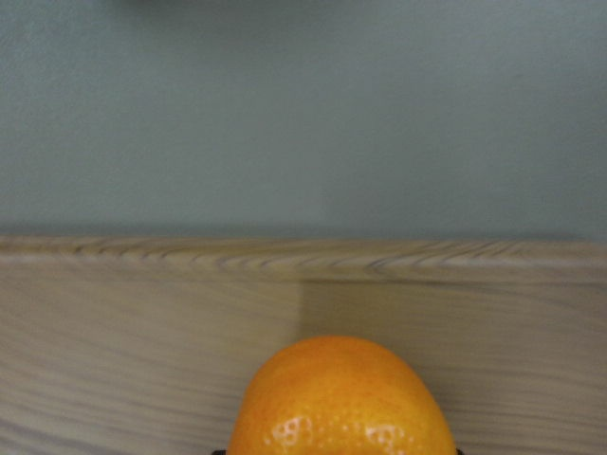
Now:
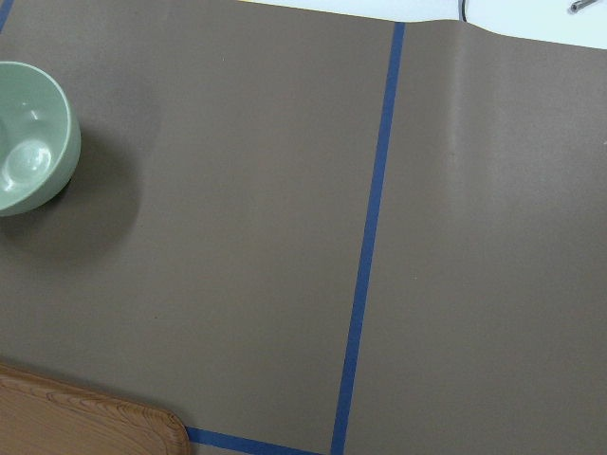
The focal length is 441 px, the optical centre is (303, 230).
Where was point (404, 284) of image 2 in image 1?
out of view
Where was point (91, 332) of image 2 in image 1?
[394, 136]
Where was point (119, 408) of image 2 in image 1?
[521, 255]
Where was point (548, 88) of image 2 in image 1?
out of view
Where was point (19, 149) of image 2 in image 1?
out of view
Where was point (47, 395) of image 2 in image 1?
[373, 267]
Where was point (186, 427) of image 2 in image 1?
out of view
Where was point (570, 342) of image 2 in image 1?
out of view
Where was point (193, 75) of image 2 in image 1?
out of view
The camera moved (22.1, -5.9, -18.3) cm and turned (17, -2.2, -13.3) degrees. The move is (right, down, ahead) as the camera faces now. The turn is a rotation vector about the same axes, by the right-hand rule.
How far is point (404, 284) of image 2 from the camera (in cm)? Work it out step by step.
Same point in image 1: out of view, so can't triangulate
Depth by eye: about 36.7 cm
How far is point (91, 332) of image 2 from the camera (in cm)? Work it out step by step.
Same point in image 1: (394, 136)
Lens distortion: small
Corrected for the turn = (394, 136) rotated by (-17, 2.2, 13.3) degrees = (415, 292)
Parallax in x = 415 - 91 = 324 px
Pixels from centre = 415 - 303 = 112 px
Depth = (focal length * move right - pixels from centre * move ahead) / parallax = (441 * 22.1 - 112 * (-18.3)) / 324 = (9746.1 - (-2049.6)) / 324 = 11795.7 / 324 = 36.4 cm
